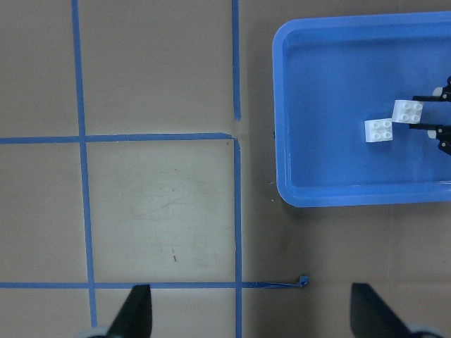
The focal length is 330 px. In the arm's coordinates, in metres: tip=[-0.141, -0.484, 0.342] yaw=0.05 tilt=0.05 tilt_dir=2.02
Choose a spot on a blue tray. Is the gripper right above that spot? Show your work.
Blue tray: pixel (342, 70)
Going straight down, the gripper lands at: (241, 192)
Offset right in the picture ≈ 0.151 m
Offset up in the picture ≈ 0.182 m
Picture right, in the arm's axes = (cos(yaw), sin(yaw)) = (cos(0.05), sin(0.05)) = (0.999, 0.050)
Picture up, in the arm's axes = (-sin(yaw), cos(yaw)) = (-0.050, 0.999)
Move = offset right × picture right + offset up × picture up = 0.151 × (0.999, 0.050) + 0.182 × (-0.050, 0.999) = (0.142, 0.189) m
Goal = tip + move = (-0.141, -0.484) + (0.142, 0.189) = (0.001, -0.295) m
Length of the move = √(0.142² + 0.189²) = 0.236 m
Lined up (within 0.02 m)? 0.236 ≥ 0.02, so no
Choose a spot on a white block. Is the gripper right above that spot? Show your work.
White block: pixel (378, 129)
Going straight down, the gripper lands at: (241, 192)
Offset right in the picture ≈ 0.198 m
Offset up in the picture ≈ 0.091 m
Picture right, in the arm's axes = (cos(yaw), sin(yaw)) = (cos(0.05), sin(0.05)) = (0.999, 0.050)
Picture up, in the arm's axes = (-sin(yaw), cos(yaw)) = (-0.050, 0.999)
Move = offset right × picture right + offset up × picture up = 0.198 × (0.999, 0.050) + 0.091 × (-0.050, 0.999) = (0.193, 0.101) m
Goal = tip + move = (-0.141, -0.484) + (0.193, 0.101) = (0.052, -0.383) m
Length of the move = √(0.193² + 0.101²) = 0.218 m
Lined up (within 0.02 m)? 0.218 ≥ 0.02, so no
